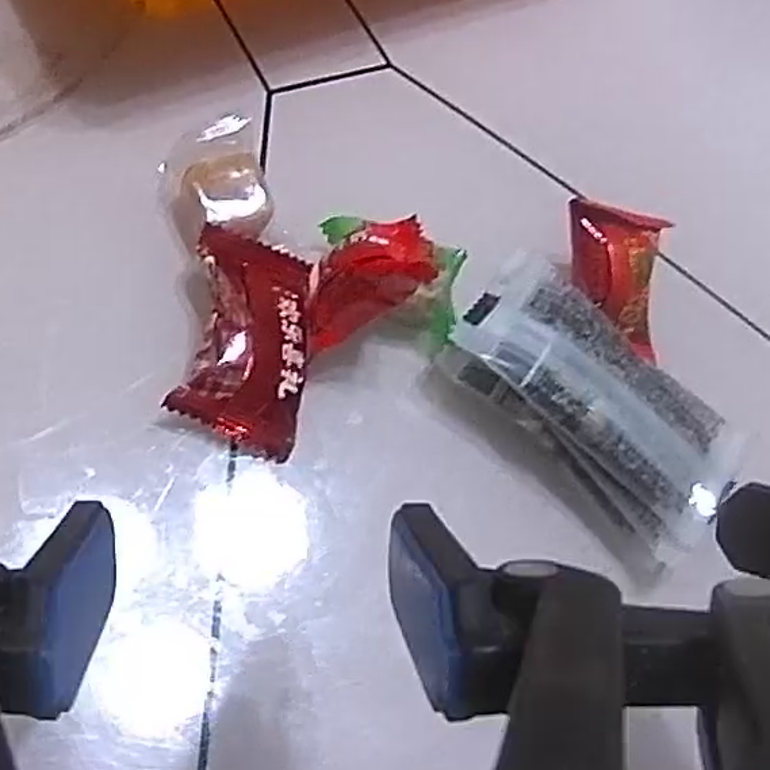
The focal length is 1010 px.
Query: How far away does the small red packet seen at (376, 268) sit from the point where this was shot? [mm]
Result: 240mm
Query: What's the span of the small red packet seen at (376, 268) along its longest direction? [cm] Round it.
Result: 3cm
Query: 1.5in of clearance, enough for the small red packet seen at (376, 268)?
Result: yes
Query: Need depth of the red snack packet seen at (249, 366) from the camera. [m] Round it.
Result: 0.24m
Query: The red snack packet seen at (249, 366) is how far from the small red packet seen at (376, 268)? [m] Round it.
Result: 0.04m
